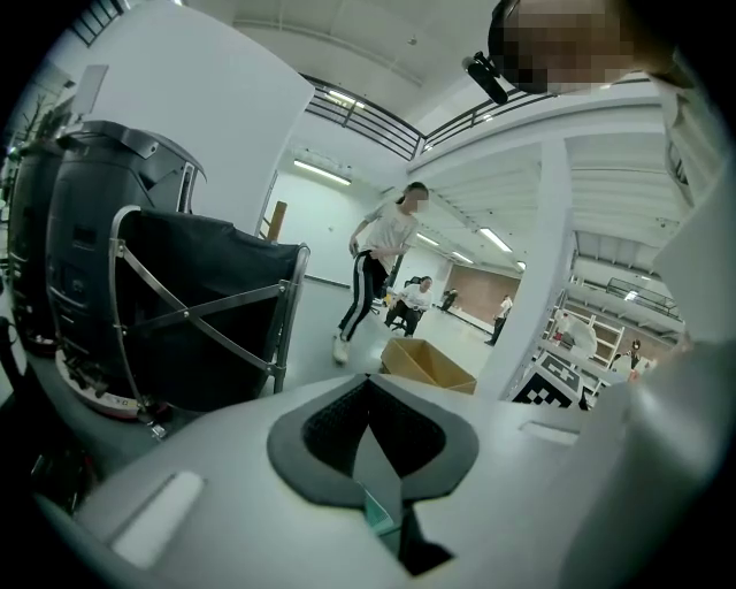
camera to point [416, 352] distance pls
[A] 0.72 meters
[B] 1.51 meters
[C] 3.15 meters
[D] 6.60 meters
B
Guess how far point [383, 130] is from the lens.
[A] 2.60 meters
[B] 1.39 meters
A
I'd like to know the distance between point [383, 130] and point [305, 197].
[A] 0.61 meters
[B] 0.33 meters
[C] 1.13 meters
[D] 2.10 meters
D
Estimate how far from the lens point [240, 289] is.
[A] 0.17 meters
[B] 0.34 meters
B
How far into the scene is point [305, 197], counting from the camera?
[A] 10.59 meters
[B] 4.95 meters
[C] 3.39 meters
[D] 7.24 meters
C
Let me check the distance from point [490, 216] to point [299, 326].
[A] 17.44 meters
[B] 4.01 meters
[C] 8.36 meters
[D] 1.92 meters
B
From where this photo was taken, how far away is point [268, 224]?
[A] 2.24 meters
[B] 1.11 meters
A
